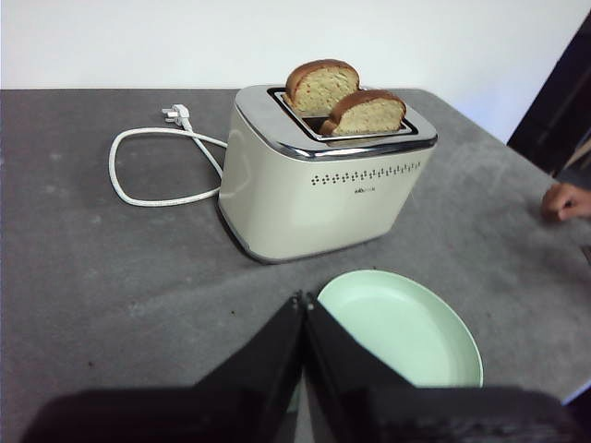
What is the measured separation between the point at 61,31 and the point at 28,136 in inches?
7.49

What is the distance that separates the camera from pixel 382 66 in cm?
110.1

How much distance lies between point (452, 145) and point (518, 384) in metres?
0.605

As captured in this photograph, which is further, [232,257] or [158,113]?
[158,113]

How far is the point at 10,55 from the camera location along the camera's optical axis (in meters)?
0.654

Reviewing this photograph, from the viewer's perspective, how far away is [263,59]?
901 millimetres

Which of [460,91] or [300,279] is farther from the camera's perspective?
[460,91]

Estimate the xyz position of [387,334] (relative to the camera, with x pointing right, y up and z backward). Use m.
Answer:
(0.100, -0.133, -0.495)

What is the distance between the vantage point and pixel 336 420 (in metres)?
0.078

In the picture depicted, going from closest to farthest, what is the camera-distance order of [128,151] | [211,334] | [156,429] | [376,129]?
[156,429]
[211,334]
[376,129]
[128,151]

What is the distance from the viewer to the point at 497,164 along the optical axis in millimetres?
953

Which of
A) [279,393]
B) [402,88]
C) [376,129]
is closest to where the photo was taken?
[279,393]

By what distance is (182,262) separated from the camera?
507 mm

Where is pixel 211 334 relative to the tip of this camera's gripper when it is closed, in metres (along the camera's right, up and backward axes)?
(-0.096, -0.092, -0.312)

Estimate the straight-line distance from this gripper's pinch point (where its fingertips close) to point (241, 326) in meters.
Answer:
0.347

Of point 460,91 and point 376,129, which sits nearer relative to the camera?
point 376,129

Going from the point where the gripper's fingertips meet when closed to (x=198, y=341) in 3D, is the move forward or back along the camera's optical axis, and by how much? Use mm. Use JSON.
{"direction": "forward", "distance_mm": 302}

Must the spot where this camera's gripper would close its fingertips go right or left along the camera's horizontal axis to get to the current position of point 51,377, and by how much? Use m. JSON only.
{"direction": "left", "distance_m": 0.222}

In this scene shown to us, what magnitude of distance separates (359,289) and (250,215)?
16.7 cm

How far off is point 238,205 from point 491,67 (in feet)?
3.881

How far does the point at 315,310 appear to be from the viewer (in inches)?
4.59

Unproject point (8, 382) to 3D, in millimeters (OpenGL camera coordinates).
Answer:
(-253, -138, -360)

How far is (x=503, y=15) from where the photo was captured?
47.30 inches

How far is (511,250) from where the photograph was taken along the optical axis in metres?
0.707

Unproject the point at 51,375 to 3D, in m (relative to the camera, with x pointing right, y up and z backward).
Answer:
(-0.223, -0.136, -0.374)

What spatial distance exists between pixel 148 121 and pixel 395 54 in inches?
26.90

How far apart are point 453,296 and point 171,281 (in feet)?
1.239
